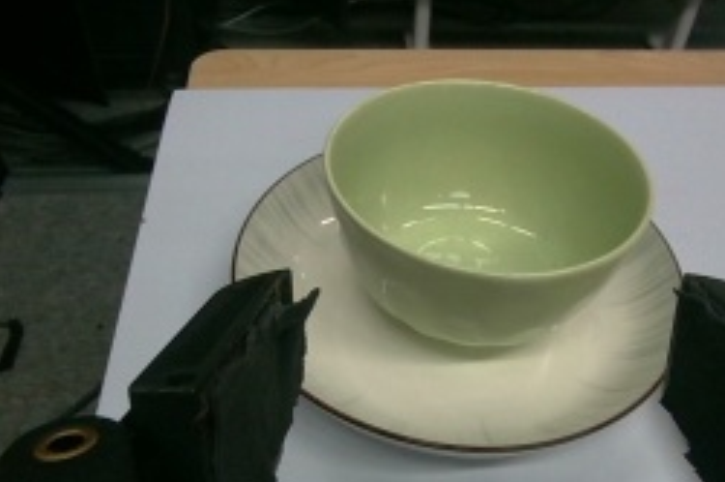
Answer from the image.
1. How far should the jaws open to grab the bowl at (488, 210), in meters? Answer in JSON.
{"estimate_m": 0.111}
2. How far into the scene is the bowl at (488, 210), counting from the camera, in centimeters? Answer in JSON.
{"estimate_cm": 29.8}
